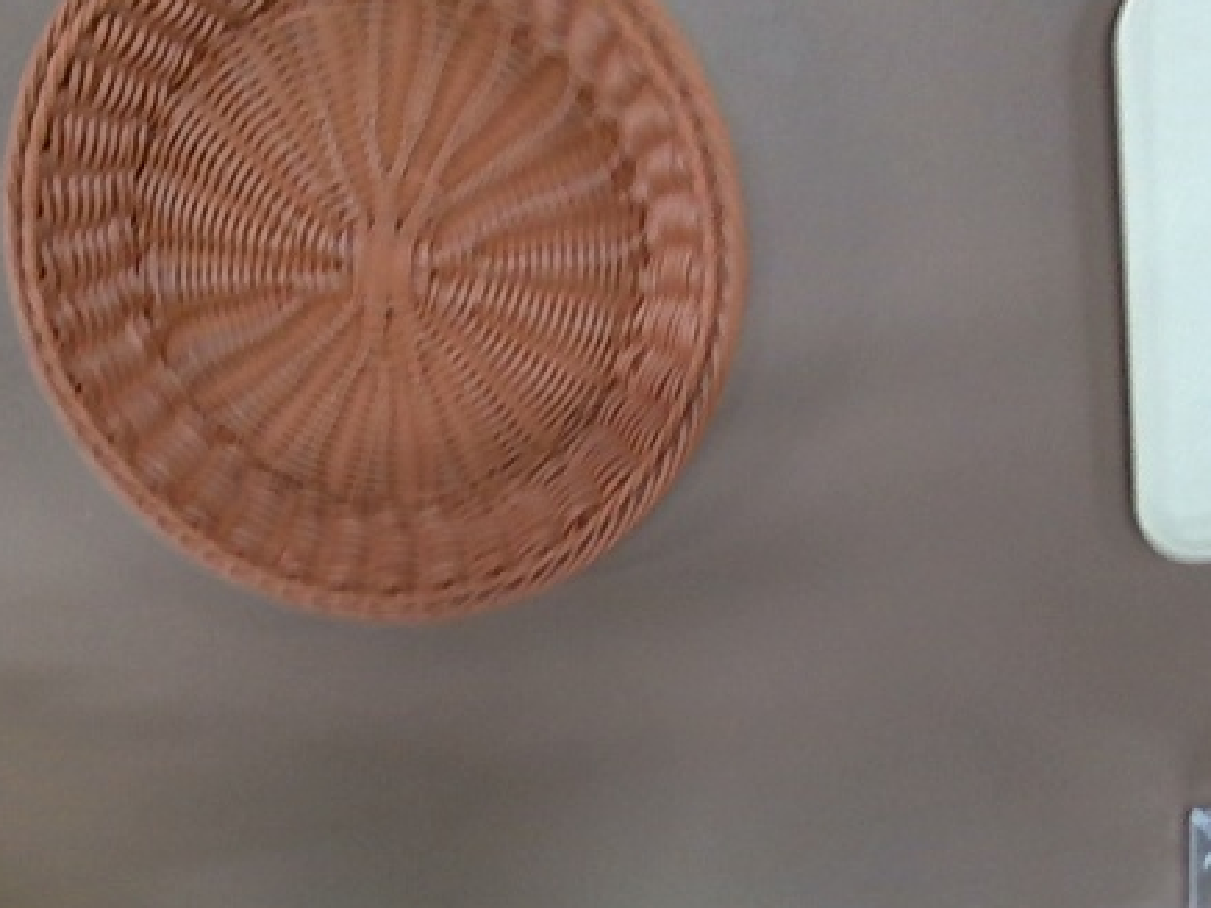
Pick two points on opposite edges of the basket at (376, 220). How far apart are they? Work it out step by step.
True size ~ 29.0 cm
Edges: (9, 267), (745, 267)
Size in pixels = 745 - 9 = 736 px
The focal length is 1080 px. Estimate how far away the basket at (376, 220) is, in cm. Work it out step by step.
Depth = focal length * true size / size in pixels = 1080 * 29.0 / 736 = 42.6 cm
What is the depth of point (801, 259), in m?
0.472
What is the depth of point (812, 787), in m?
0.573
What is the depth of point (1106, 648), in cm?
54.0
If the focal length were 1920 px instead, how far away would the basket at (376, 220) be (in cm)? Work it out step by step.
Depth = focal length * true size / size in pixels = 1920 * 29.0 / 736 = 75.7 cm
